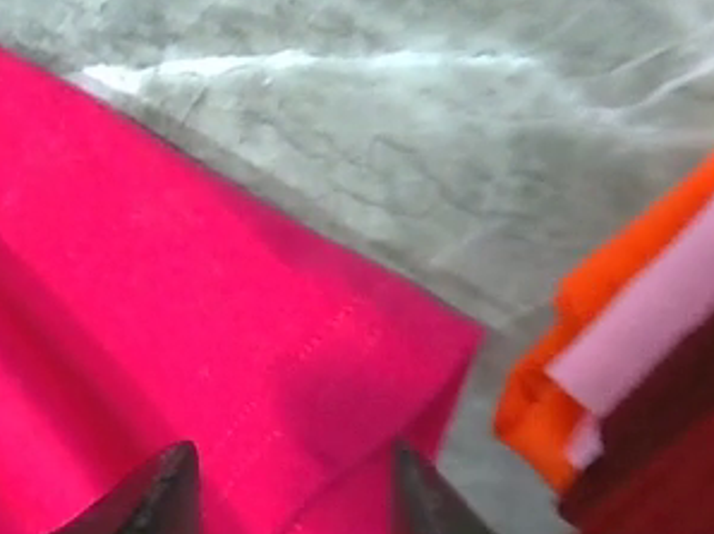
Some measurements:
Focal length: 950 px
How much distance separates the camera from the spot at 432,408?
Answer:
The depth is 18.7 centimeters.
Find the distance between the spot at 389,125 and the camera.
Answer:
Around 17.6 centimeters.
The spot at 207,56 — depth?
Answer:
I'd say 17.1 centimeters.
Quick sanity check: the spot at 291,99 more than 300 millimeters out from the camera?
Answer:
No.
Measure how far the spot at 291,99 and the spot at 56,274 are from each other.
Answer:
Looks like 5.5 centimeters.
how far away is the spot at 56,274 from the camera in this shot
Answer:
It's roughly 17.6 centimeters from the lens.
